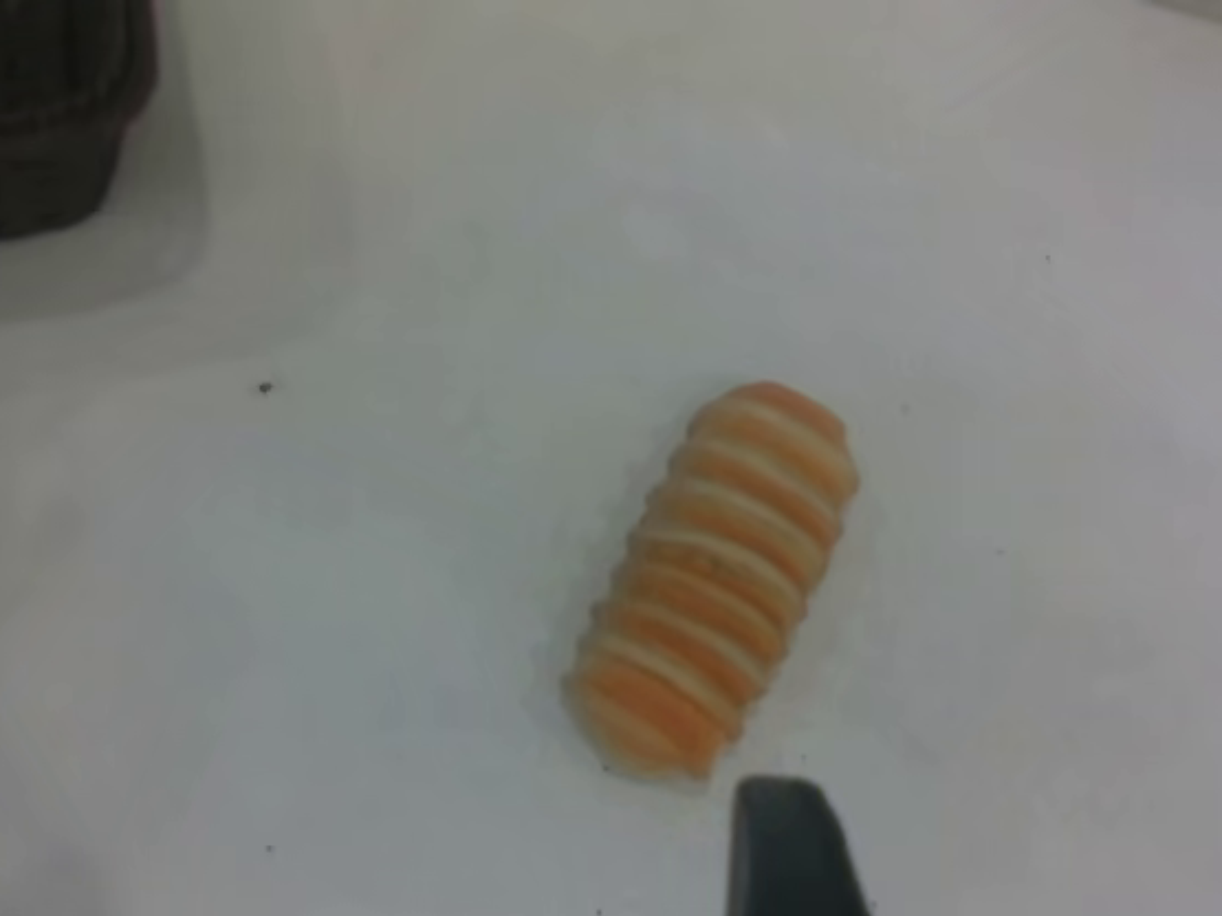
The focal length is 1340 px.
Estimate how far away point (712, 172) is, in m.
0.550
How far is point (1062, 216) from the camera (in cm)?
54.7
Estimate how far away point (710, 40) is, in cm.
58.1
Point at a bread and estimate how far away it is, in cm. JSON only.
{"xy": [714, 586], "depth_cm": 42.5}
